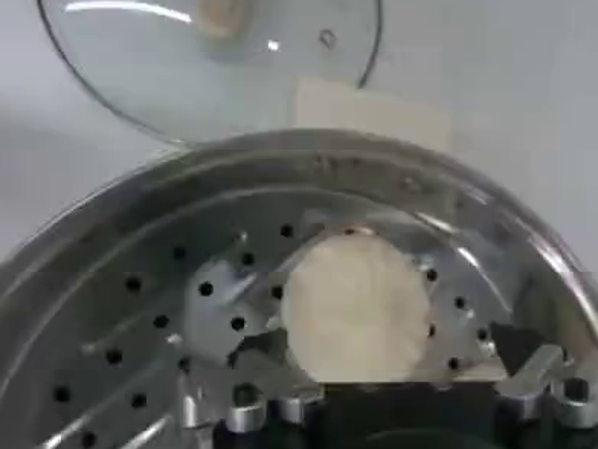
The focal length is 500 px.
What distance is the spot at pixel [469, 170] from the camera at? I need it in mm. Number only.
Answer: 201
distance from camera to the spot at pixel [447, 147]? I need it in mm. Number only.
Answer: 232
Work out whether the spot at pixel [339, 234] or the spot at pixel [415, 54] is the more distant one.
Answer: spot at pixel [415, 54]
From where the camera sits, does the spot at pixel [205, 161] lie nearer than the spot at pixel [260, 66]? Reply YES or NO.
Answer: YES
